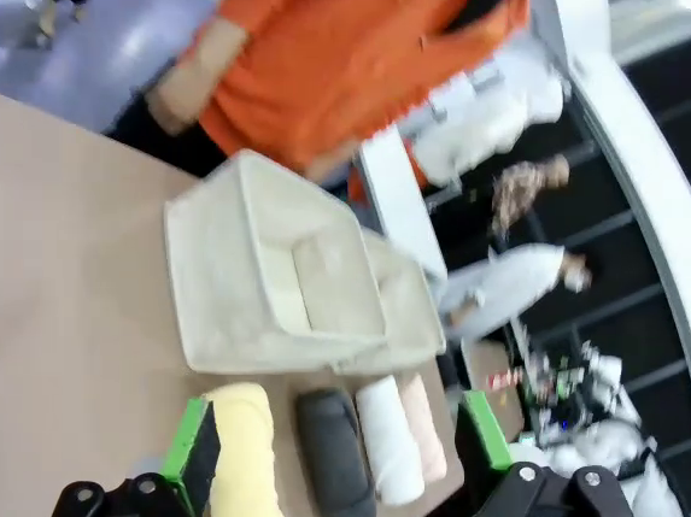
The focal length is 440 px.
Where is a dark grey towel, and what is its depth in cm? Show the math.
Location: (327, 423)
Endpoints: (308, 469), (362, 456)
Span in pixels = √((362 - 308)² + (469 - 456)²) = 56 px
Actual span ≈ 7.6 cm
Depth = focal length · actual span / span in pixels = 440 · 7.6 / 56 = 59.7 cm
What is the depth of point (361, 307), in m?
0.675
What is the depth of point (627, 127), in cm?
337.8
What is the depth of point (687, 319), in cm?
294.7
